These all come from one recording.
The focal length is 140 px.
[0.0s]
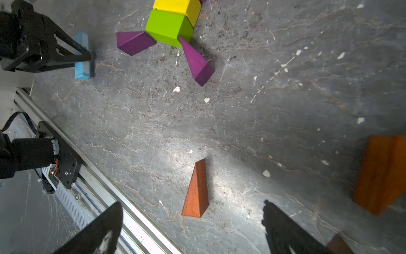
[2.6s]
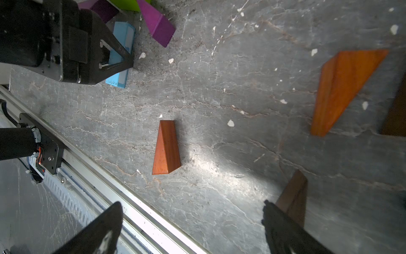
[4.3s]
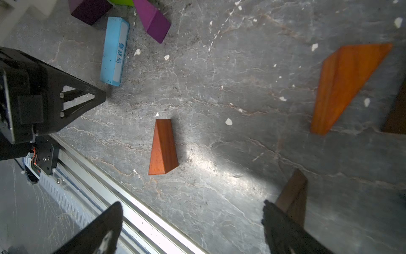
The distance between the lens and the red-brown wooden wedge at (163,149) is 16.4 cm.
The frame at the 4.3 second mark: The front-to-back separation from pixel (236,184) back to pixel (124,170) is 6.6 cm.
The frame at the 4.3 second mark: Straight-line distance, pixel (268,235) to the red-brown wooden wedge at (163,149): 11.9 cm.
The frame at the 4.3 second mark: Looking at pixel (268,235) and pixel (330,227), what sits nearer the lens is pixel (268,235).
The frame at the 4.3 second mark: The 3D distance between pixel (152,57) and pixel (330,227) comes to 26.1 cm.
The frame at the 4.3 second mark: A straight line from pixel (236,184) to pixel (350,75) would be 12.7 cm long.
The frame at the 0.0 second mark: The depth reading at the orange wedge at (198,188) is 16.6 cm.
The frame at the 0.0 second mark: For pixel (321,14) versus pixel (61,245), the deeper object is pixel (61,245).
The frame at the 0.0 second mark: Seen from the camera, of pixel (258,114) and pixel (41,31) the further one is pixel (41,31).
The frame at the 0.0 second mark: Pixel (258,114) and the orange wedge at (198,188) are 10.9 cm apart.
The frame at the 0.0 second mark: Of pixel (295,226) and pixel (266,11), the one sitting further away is pixel (266,11).
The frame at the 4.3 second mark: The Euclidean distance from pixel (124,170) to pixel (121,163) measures 1.2 cm.
